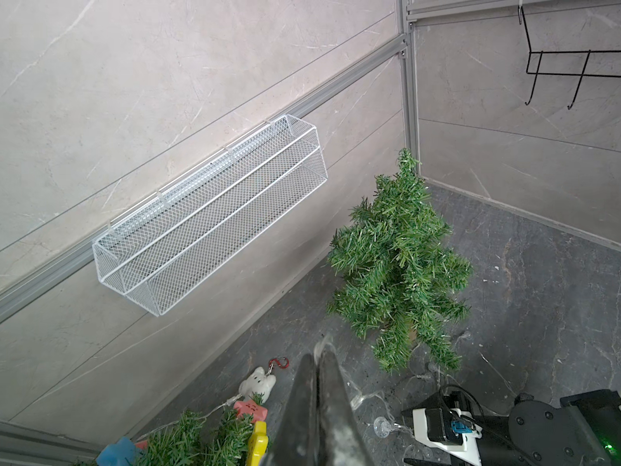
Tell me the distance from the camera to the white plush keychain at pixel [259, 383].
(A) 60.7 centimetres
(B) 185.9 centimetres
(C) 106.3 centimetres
(A)
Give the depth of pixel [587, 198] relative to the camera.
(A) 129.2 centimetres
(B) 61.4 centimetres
(B)
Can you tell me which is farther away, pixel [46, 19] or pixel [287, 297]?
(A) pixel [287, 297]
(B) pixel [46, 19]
(A)
